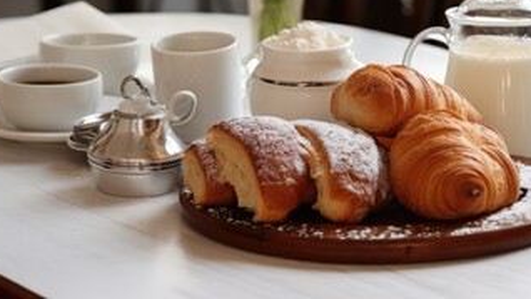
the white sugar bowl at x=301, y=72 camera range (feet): 5.6
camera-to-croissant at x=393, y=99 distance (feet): 5.1
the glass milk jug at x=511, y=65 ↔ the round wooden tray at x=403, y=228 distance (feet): 0.7
